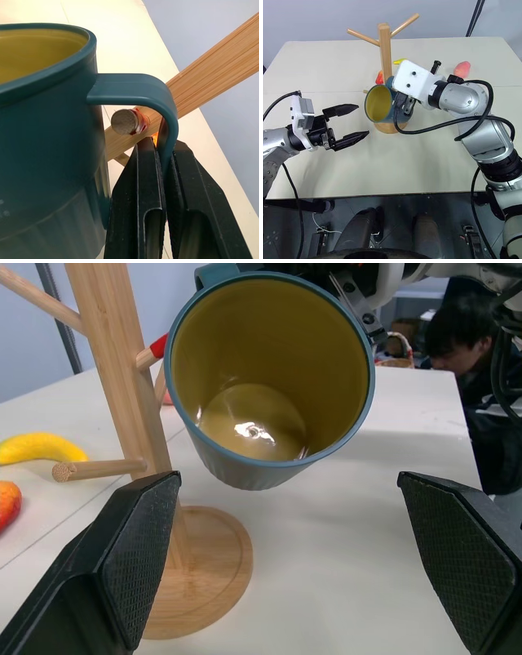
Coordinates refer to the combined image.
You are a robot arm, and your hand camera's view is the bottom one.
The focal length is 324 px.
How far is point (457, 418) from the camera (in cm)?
51.4
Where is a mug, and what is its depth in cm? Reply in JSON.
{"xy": [269, 377], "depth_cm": 18.4}
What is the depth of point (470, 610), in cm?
6.7
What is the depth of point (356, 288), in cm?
16.9
